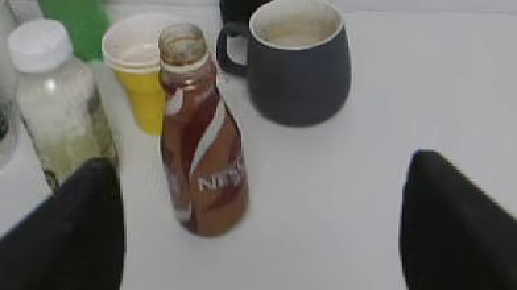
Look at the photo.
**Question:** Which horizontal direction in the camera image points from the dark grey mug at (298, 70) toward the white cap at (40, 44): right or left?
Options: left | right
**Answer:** left

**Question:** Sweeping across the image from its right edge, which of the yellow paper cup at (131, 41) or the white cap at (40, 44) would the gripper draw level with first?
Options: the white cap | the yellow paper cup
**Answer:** the yellow paper cup

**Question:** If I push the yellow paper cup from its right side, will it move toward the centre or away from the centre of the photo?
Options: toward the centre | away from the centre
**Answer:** away from the centre

